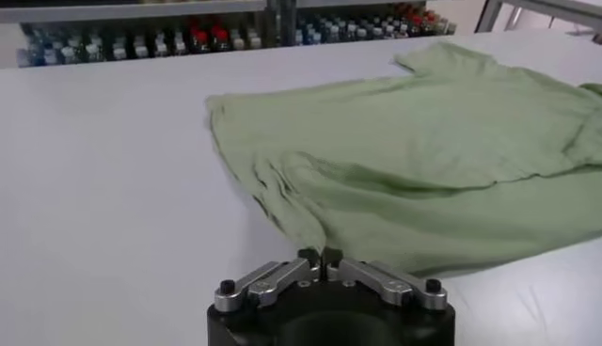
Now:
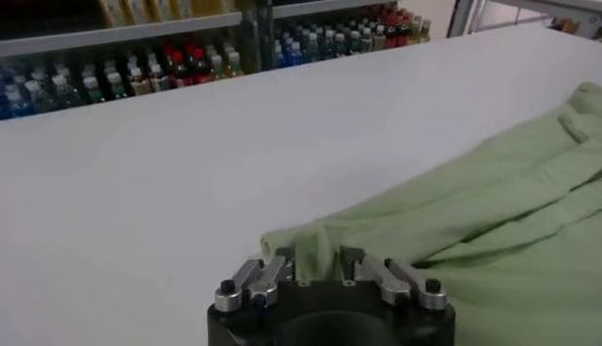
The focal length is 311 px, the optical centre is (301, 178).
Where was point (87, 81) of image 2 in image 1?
[116, 52]
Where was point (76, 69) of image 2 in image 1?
[109, 41]
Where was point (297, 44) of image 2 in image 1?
[319, 35]
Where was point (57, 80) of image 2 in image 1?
[91, 48]
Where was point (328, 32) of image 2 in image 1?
[351, 26]
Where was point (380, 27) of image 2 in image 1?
[404, 26]
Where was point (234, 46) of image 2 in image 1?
[258, 33]
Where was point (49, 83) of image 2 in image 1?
[83, 51]
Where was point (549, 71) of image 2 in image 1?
[550, 72]
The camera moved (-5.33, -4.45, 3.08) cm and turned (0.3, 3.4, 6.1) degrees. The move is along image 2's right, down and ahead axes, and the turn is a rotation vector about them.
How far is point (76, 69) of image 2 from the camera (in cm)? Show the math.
Same point in image 1: (109, 41)
Lens distortion: small
With the camera's turn undone = (109, 41) rotated by (-0.3, -3.4, -6.1) degrees = (69, 60)
Disparity in y = 60 - 69 = -9 px, too small to triangulate
Depth by eye ≈ 112.9 cm
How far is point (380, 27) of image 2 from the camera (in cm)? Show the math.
Same point in image 1: (404, 26)
Lens distortion: small
With the camera's turn undone = (404, 26) rotated by (-0.3, -3.4, -6.1) degrees = (367, 22)
Disparity in x = 367 - 380 = -13 px
Pixels from centre = 367 - 301 = 66 px
Depth = (focal length * move right - pixels from centre * move ahead) / disparity = (311 * (-5.33) - 66 * 3.08) / (-13) = (-1657.63 - 203.28) / (-13) = -1860.91 / (-13) = 143.1 cm
